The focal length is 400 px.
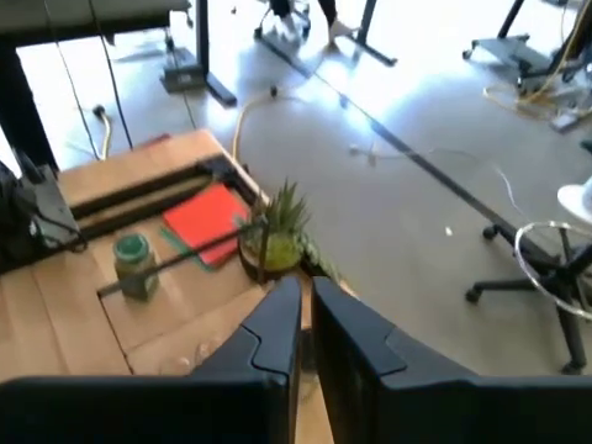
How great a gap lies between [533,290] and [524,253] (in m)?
0.158

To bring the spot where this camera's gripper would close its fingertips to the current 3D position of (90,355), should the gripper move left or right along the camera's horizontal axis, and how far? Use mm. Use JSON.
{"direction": "left", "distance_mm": 278}

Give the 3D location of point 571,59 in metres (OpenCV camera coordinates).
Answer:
(1.891, -1.118, 2.869)

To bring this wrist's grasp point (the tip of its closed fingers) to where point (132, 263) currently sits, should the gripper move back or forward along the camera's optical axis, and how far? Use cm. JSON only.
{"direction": "forward", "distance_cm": 40.3}

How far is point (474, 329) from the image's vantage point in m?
1.548

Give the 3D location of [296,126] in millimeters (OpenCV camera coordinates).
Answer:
(-1, -553, 2326)

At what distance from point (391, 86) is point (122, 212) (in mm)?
2484

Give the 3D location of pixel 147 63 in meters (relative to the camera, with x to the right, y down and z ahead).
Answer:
(-0.982, -1.045, 2.569)

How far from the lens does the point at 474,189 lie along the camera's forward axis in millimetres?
2133

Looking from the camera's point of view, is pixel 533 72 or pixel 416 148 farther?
pixel 533 72

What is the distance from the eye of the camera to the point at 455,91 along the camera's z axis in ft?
9.255

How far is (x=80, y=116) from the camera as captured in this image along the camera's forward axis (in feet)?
6.757

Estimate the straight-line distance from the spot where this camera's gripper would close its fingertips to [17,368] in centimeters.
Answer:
55.1

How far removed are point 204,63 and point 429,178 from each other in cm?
148.3

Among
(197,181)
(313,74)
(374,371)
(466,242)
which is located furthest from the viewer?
(313,74)

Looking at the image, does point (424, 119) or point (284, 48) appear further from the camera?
point (284, 48)

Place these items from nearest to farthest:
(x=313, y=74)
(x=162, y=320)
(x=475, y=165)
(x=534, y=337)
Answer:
(x=162, y=320), (x=534, y=337), (x=475, y=165), (x=313, y=74)

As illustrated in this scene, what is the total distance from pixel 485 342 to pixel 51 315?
146.2 cm

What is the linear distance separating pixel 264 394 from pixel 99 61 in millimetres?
2952

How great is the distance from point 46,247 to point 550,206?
89.21 inches

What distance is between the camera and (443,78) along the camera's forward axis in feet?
9.641

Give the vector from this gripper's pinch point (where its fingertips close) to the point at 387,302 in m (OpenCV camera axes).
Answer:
(0.350, 0.295, 1.471)

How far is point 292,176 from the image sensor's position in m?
2.016

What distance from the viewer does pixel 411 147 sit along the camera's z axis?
91.25 inches

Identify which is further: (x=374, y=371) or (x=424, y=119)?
(x=424, y=119)

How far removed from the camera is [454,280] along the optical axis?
1.696 metres

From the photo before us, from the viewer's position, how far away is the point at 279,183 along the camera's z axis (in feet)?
6.473
